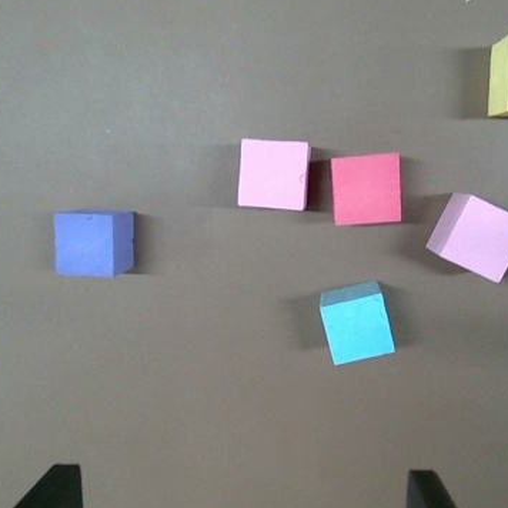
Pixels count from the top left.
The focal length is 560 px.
The arm nudges the pinkish-red block at (366,180) directly toward the pale pink foam cube at (273,166). In which image direction does the pinkish-red block at (366,180) move, right or left?
left
Which side of the pale pink foam cube at (273,166) is the pinkish-red block at (366,180) not on, right or left?
left
